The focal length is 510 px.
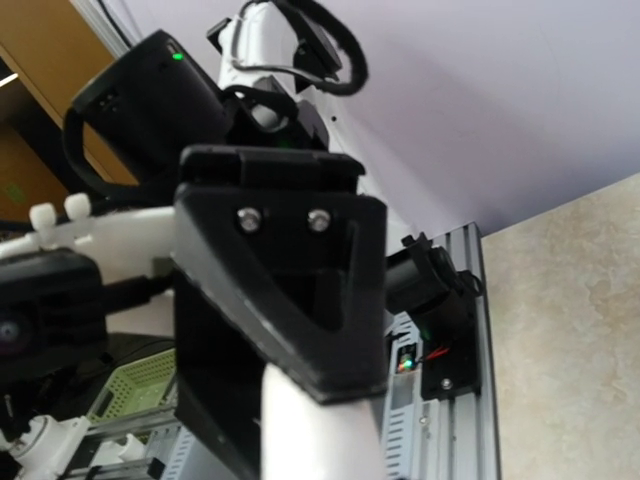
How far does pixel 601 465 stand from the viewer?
0.373m

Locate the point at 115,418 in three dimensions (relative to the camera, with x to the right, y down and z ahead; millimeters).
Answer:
(-380, 339, 905)

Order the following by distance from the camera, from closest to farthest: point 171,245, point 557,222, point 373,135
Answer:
point 171,245 → point 557,222 → point 373,135

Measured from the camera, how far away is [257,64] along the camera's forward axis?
0.365 metres

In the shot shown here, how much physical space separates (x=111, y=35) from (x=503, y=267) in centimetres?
62.4

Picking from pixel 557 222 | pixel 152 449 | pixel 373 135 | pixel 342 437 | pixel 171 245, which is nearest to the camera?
pixel 342 437

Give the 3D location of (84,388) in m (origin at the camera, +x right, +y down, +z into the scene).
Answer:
(-1.315, 0.844, 2.700)

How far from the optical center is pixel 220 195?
0.143 metres

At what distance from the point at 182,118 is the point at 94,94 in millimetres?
42

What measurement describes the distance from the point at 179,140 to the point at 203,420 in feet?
0.427

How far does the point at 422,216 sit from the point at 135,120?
2.033ft

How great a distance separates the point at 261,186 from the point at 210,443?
8.1cm

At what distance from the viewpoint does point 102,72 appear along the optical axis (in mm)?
213

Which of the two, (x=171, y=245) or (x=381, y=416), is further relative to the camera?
(x=381, y=416)

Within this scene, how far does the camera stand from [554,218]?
65.6cm

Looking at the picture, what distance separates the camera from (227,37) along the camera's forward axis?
1.418ft

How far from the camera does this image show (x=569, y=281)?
555 millimetres

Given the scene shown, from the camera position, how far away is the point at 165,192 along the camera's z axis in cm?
23.5

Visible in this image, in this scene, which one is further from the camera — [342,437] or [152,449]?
[152,449]

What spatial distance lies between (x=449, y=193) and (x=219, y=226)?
661 millimetres

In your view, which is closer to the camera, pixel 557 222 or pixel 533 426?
pixel 533 426

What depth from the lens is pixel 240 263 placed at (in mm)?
123

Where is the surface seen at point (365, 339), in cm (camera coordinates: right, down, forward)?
(1.1, 2.1, 10.7)
